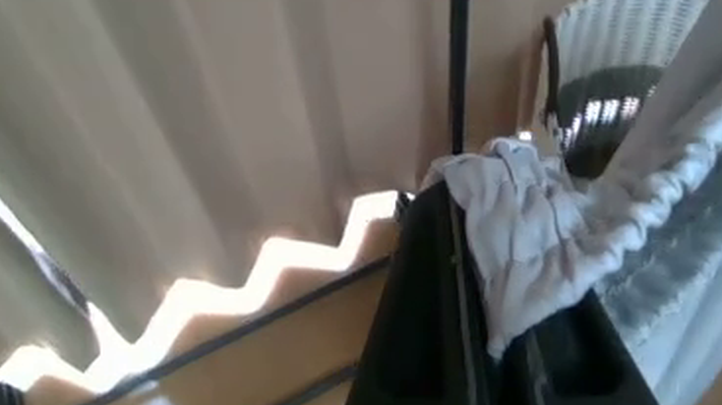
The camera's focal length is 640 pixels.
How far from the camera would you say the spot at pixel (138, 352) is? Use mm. Looks like 1118 millimeters.
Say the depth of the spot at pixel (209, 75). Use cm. It's 87.5 centimeters away.
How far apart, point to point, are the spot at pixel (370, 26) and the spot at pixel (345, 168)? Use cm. 27.1 centimeters
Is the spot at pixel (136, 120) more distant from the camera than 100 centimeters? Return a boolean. False
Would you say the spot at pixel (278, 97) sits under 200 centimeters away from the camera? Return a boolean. True
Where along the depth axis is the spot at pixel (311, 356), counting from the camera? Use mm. The depth is 1091 millimeters.
